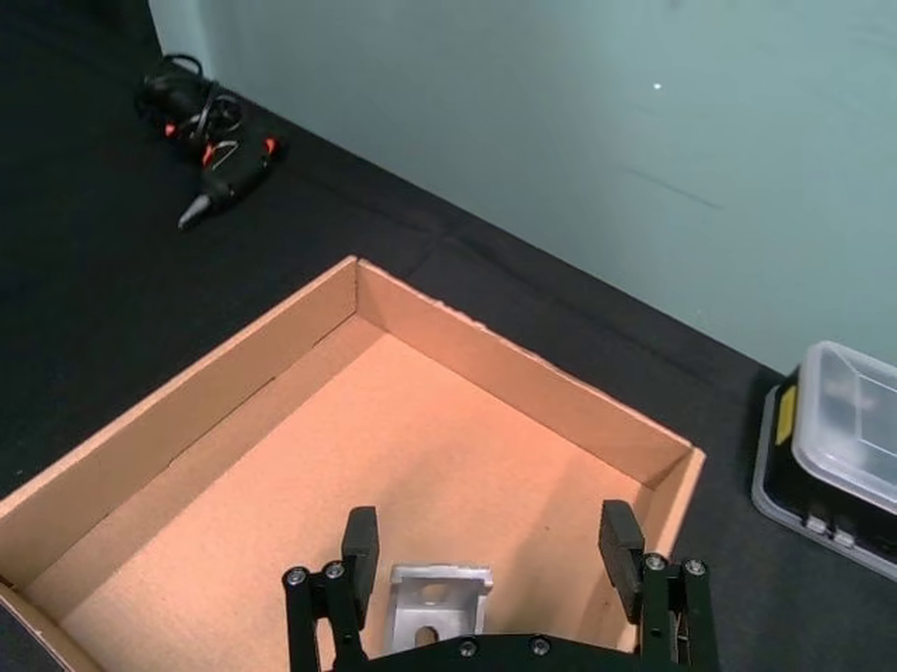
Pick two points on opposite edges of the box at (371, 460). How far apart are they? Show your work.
True size ≈ 25.9 cm
Opposite edges: (30, 481), (686, 442)
Size in the image = √((686 − 30)² + (481 − 442)²) = 657 px
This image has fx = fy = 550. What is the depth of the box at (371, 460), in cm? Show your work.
Depth = focal length × true size / size in the image = 550 × 25.9 / 657 = 21.7 cm
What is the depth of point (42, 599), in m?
0.20
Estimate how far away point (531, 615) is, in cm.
22.1
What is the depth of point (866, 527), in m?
0.24
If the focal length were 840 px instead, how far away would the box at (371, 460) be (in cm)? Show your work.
Depth = focal length × true size / size in the image = 840 × 25.9 / 657 = 33.1 cm
